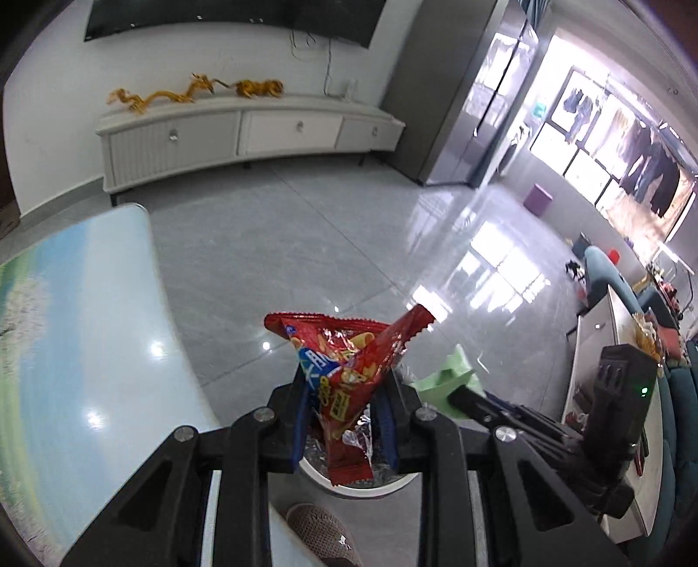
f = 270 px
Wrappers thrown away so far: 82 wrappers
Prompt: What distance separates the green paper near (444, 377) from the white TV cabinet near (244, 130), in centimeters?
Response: 126 cm

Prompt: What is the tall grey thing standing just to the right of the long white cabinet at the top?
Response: It is a refrigerator.

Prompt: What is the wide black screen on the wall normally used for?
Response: Watching shows and films

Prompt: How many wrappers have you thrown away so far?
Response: I have thrown away 82 wrappers so far.

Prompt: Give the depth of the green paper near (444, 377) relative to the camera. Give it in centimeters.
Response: 20 cm

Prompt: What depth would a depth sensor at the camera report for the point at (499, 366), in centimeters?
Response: 91 cm

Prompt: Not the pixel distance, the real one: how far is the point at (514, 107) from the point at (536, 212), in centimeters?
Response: 167 cm

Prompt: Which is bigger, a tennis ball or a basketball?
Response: A basketball is bigger than a tennis ball.

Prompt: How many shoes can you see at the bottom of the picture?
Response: There is one shoe.

